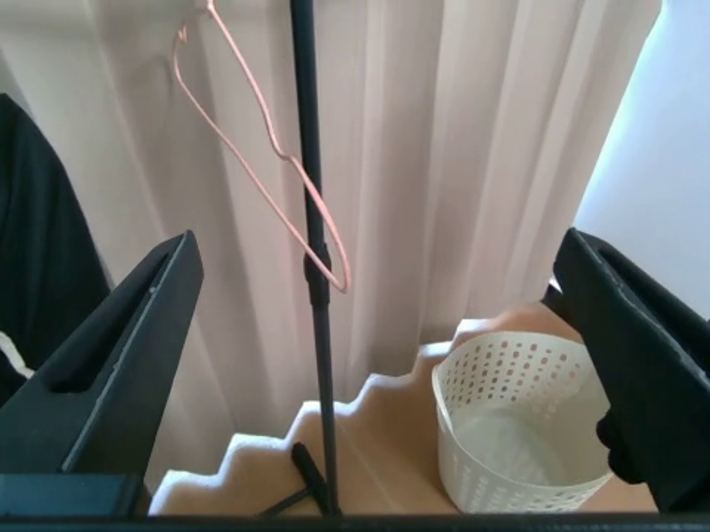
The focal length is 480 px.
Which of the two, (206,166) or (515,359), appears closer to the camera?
(206,166)

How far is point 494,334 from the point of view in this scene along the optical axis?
116.0cm

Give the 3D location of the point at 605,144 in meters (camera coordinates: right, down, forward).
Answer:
(0.592, -0.289, 1.145)

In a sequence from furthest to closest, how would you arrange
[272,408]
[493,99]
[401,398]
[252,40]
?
[401,398] > [272,408] > [493,99] > [252,40]

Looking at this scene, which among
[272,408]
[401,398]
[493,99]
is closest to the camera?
[493,99]

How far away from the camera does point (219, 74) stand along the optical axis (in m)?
0.628

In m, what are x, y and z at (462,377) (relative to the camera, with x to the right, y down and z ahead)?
(0.263, 0.275, 1.193)

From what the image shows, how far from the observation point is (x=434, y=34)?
75.1 centimetres

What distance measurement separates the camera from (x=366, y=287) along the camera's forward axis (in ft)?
3.522

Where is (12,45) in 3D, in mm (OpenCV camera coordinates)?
(-368, -238, 506)

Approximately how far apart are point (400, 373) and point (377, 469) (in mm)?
277

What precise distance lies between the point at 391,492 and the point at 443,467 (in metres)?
0.184

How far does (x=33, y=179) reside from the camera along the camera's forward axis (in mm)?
518

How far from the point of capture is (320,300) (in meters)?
0.619

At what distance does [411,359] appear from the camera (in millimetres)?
1372

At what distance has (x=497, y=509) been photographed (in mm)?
994

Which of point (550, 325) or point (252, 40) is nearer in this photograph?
point (252, 40)

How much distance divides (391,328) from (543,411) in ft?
1.451

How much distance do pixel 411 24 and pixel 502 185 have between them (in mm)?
446

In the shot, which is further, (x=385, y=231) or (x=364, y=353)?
(x=364, y=353)

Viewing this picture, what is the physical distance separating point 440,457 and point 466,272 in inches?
17.63

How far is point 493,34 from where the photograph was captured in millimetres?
788

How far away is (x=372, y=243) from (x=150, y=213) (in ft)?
1.403
